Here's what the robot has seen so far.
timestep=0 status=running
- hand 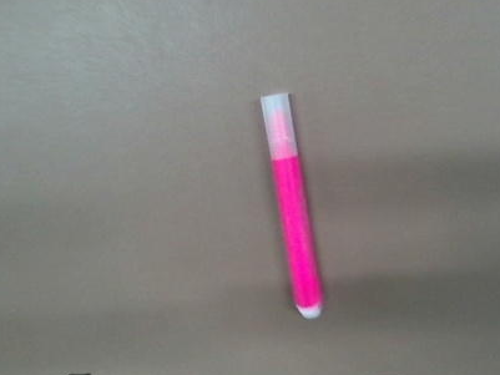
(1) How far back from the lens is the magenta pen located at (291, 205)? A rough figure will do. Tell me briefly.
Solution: Maybe 27 cm.
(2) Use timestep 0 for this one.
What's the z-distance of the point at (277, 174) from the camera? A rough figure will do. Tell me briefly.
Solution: That's 27 cm.
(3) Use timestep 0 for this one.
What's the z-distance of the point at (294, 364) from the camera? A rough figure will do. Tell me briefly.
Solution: Roughly 30 cm from the viewpoint.
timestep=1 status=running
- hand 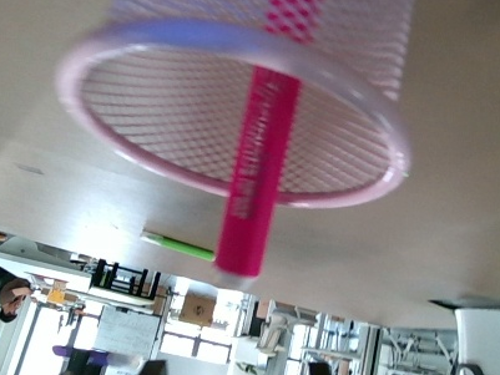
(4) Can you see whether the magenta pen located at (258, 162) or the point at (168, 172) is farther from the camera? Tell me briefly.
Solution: That's the point at (168, 172).
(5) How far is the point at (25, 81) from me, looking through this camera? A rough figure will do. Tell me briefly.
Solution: Roughly 32 cm.
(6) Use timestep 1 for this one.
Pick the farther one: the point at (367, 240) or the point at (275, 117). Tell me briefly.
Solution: The more distant is the point at (367, 240).
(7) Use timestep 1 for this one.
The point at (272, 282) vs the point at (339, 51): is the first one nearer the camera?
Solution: No.
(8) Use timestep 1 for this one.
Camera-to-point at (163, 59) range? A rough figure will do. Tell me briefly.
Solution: About 16 cm.
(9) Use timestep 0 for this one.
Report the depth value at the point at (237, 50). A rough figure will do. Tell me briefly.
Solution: The camera is 27 cm from the point at (237, 50).
